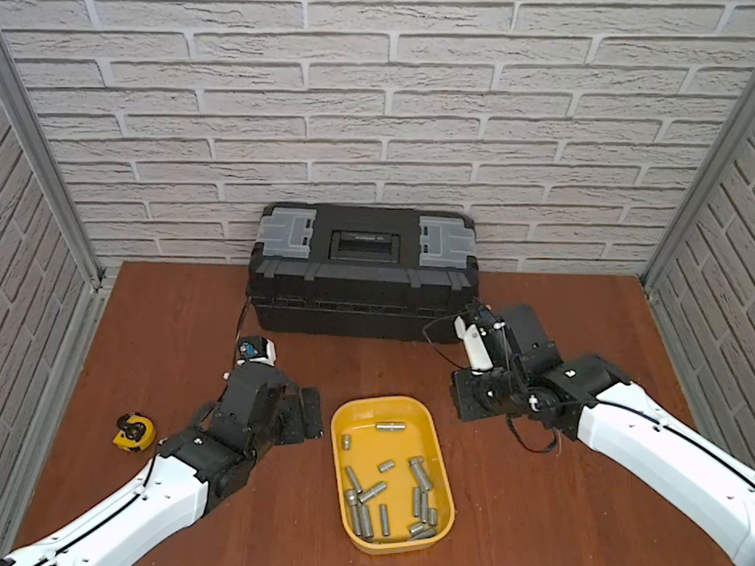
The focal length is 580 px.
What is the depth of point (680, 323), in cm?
117.9
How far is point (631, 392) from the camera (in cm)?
56.3
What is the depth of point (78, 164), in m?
1.07
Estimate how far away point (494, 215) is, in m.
1.17
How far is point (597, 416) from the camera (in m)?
0.55
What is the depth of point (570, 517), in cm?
90.9
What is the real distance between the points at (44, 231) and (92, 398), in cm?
32.5
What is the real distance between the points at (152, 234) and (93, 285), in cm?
19.4
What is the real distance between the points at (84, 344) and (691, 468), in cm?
103.2
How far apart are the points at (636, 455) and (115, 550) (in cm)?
46.1
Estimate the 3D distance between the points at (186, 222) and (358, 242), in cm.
36.8
